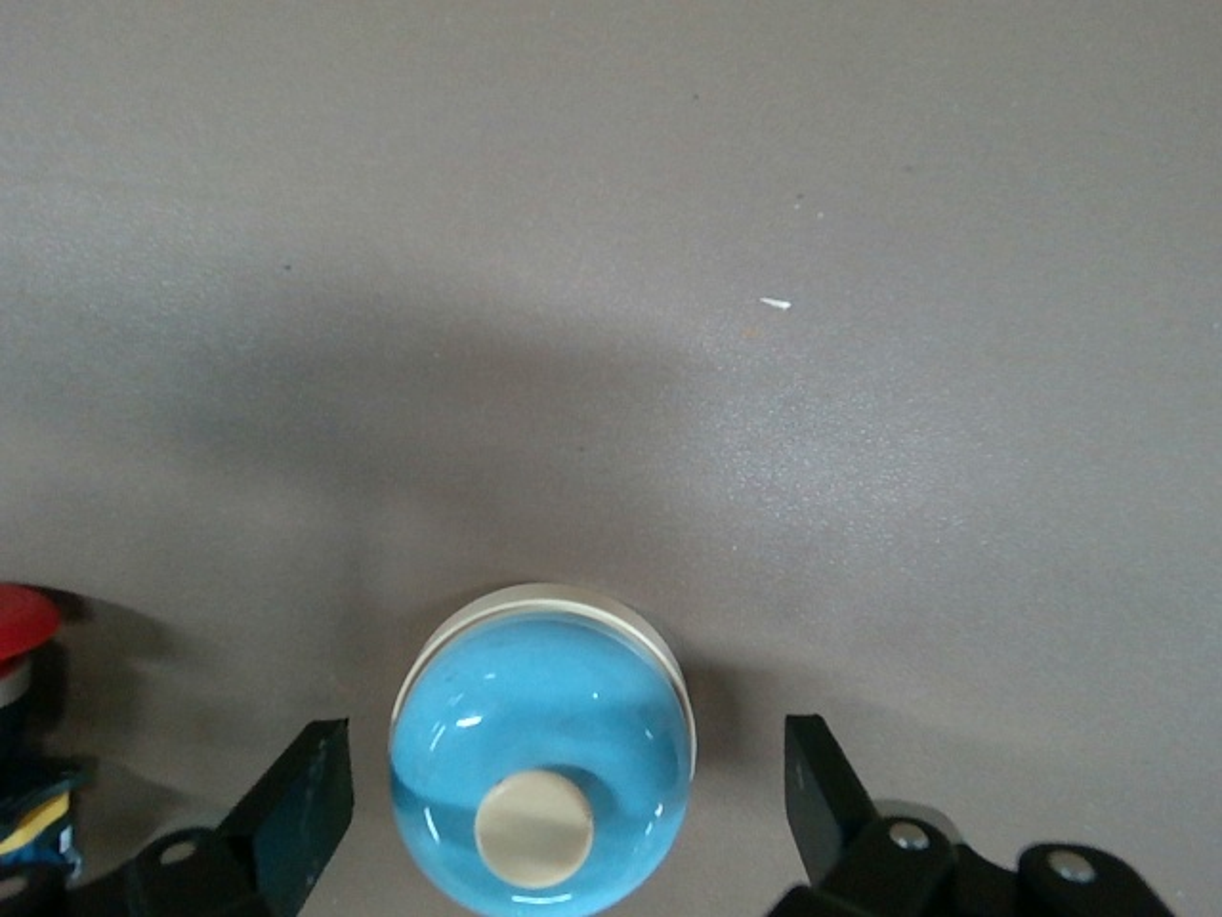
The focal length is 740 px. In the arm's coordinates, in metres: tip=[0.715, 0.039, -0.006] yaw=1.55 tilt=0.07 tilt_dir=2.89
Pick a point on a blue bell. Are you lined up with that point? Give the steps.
Blue bell: pixel (545, 746)
Going straight down, the gripper lands at: (566, 730)
Offset right in the image ≈ -0.001 m
Offset up in the image ≈ 0.012 m (as if seen from straight overhead; perspective puts the point's pixel below the landing spot)
Image right, in the arm's axes = (cos(yaw), sin(yaw)) = (cos(1.55), sin(1.55)) = (0.021, 1.000)
Image up, in the arm's axes = (-sin(yaw), cos(yaw)) = (-1.000, 0.021)
Move = offset right × image right + offset up × image up = -0.001 × (0.021, 1.000) + 0.012 × (-1.000, 0.021) = (-0.012, -0.001) m
Goal = tip + move = (0.715, 0.039) + (-0.012, -0.001) = (0.703, 0.038) m
Distance to move = √((-0.012)² + (-0.001)²) = 0.012 m
Lined up (within 0.02 m)? 0.012 < 0.02, so yes
